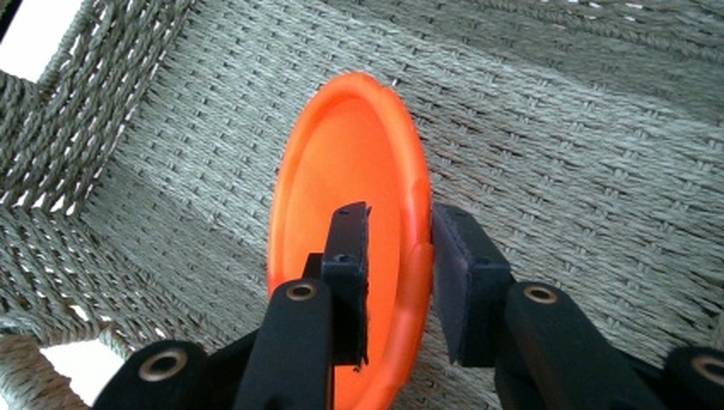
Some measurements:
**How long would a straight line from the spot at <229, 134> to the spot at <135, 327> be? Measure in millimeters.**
around 133 mm

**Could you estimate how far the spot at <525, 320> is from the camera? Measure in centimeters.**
around 6.2 cm

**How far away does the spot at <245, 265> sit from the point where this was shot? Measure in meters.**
around 0.237 m

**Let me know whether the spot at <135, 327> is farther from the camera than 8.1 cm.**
yes

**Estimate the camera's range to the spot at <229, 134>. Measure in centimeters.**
around 25.8 cm

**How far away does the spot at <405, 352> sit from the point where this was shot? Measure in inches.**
around 3.6 in

